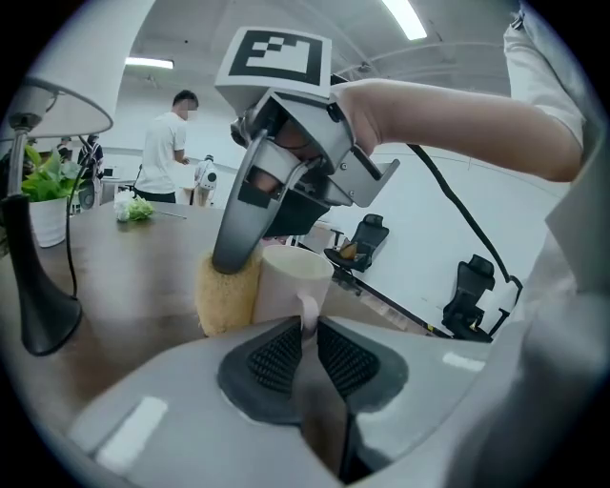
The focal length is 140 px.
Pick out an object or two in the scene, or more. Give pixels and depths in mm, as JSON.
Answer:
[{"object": "cream ceramic cup", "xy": [286, 282], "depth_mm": 103}]

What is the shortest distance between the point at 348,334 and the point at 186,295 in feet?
0.687

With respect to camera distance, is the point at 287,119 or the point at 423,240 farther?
the point at 423,240

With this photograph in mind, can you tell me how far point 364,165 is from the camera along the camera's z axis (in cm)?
11.9

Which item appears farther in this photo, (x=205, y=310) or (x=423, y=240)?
(x=423, y=240)

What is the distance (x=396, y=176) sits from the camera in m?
1.783

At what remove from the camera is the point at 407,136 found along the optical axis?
104 millimetres

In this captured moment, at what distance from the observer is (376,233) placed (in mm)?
1856

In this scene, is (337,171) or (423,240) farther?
(423,240)

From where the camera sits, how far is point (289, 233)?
0.152 meters

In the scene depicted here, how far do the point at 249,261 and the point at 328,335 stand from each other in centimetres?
9.0

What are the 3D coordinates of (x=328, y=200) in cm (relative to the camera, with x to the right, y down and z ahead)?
(2.0, -4.1, 12.7)

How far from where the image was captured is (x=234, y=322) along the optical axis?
12.9 cm

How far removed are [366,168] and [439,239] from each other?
2056 mm

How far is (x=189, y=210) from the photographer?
2.071 feet

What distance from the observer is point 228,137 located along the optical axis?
2845 mm

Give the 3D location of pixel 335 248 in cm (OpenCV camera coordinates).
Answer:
(40.5, 3.2, 199.6)

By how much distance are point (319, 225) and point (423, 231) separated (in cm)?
144.7
